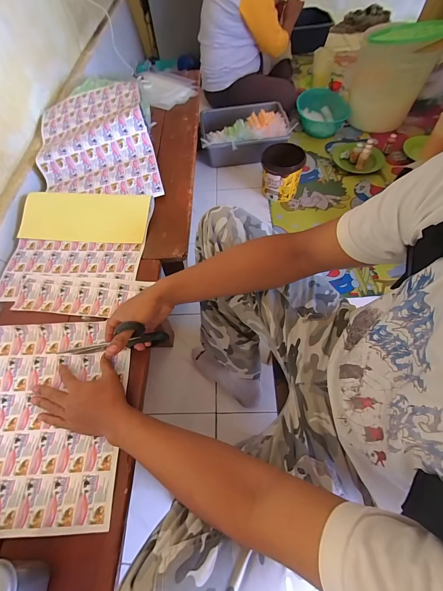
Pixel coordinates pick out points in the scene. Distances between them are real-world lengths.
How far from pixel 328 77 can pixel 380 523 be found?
217.2cm

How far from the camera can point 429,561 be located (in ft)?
0.64

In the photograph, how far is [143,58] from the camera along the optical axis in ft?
6.47

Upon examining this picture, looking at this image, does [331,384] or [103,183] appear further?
[103,183]

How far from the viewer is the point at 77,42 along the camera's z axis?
123.2cm

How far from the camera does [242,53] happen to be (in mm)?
1467

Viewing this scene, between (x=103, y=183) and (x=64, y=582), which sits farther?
(x=103, y=183)

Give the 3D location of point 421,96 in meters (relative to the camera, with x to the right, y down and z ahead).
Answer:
(1.010, -1.002, 1.408)

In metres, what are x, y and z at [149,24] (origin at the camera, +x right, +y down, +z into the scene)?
(-0.474, -1.780, 1.832)

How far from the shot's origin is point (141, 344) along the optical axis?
50.4 cm

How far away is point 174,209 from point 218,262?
1.170 ft

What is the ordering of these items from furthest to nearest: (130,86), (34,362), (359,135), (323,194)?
(359,135) → (323,194) → (130,86) → (34,362)

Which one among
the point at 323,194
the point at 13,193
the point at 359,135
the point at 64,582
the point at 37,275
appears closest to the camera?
the point at 64,582

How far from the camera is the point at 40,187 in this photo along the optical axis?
823 mm

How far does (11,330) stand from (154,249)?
0.34 m

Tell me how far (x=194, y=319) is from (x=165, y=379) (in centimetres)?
20.0

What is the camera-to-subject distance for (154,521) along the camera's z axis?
69.1 cm

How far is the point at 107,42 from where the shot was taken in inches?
47.33

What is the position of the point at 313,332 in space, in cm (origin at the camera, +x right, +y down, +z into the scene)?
(17.0, 6.9, 51.8)

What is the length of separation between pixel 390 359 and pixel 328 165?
1.24m

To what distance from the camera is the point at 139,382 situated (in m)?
0.54

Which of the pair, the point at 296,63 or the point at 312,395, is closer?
the point at 312,395

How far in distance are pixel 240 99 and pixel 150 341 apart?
1663 millimetres
